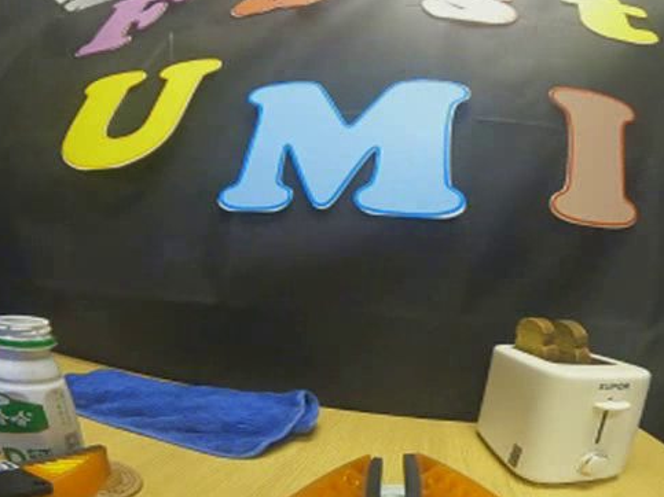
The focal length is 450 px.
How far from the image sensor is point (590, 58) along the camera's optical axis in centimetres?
61.3

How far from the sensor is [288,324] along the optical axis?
62.4 centimetres

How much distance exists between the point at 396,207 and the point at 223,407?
1.249 feet

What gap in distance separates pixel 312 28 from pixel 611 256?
67.6 cm

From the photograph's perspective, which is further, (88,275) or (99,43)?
(99,43)

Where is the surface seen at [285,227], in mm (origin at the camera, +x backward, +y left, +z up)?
(-635, 69, 36)

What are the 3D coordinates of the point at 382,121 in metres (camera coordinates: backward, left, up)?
(-0.638, -0.074, 0.223)

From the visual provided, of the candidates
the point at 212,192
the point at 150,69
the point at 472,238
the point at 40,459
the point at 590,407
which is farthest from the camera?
the point at 150,69

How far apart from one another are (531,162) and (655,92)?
33.8cm

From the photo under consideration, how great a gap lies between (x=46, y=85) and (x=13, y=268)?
457 mm

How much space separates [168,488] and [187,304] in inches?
15.34

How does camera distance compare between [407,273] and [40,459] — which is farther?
[407,273]

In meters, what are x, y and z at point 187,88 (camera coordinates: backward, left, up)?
(-0.727, 0.269, 0.343)

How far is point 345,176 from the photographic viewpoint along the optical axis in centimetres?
62.9

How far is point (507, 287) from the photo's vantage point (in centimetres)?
57.3

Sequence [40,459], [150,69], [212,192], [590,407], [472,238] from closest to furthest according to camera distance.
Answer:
[40,459], [590,407], [472,238], [212,192], [150,69]

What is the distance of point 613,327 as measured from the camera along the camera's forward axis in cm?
53.4

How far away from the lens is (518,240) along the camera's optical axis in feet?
1.893

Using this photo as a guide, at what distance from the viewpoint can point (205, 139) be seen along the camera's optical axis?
27.24 inches

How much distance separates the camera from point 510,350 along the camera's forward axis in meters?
0.481

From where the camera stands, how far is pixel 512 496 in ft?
1.054

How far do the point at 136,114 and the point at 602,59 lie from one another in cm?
86.8
